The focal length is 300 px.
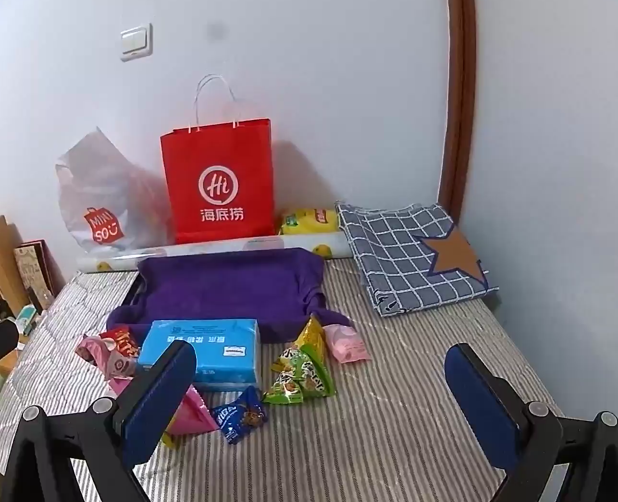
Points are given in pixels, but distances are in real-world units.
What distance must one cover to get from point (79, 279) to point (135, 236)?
193mm

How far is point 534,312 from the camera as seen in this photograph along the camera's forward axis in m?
0.45

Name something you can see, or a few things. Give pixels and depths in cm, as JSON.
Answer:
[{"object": "pink pouch", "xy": [346, 343], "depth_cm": 38.2}, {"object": "tissue pack", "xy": [204, 350], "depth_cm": 32.5}, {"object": "blue packet", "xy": [241, 418], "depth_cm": 28.9}]

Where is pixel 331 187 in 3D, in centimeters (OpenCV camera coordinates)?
(5.7, -16.1, 73.2)

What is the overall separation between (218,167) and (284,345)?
14.22 inches

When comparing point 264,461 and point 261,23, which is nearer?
point 264,461

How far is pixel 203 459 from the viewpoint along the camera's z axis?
0.825 feet

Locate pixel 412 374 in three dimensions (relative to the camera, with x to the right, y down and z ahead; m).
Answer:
(0.139, 0.167, 0.358)

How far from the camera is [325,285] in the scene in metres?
0.54

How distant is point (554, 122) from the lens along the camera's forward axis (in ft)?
1.15

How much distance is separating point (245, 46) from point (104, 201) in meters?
0.45

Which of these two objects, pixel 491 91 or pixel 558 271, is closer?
pixel 558 271

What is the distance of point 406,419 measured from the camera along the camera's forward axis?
0.30 m

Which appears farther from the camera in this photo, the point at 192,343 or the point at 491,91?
the point at 491,91

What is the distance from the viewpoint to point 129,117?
0.58 meters

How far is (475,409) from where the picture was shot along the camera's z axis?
7.6 cm

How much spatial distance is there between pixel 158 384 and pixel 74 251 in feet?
3.12

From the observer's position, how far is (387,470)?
0.24 metres
